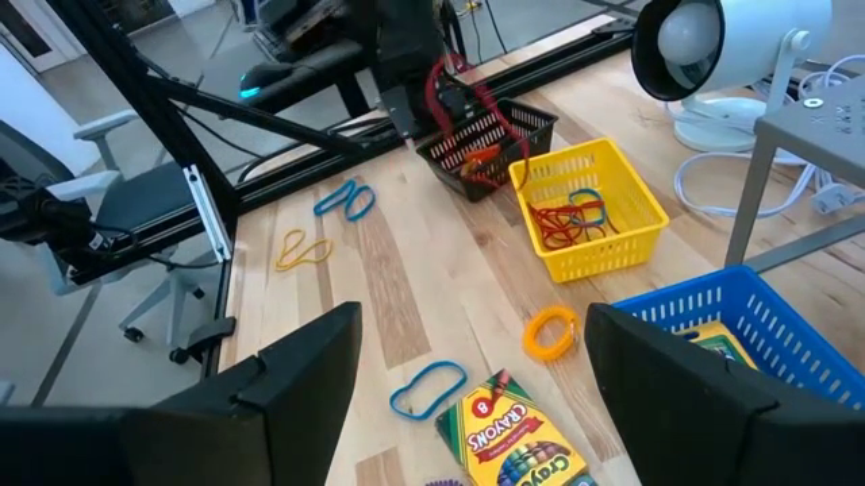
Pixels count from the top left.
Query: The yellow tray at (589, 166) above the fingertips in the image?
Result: yes
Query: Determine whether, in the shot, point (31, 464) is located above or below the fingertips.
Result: below
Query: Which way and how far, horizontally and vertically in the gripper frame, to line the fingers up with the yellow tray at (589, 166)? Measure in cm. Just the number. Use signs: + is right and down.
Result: [16.6, 3.6]
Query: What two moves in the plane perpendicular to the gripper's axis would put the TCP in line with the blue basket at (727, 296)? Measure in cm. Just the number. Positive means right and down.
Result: [20.8, 9.4]
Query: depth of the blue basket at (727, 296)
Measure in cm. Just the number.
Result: 32.3
